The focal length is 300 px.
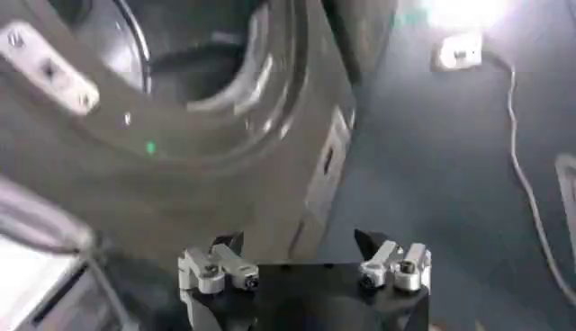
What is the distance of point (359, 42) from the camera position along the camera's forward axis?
836 mm

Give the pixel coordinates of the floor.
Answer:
(460, 13)
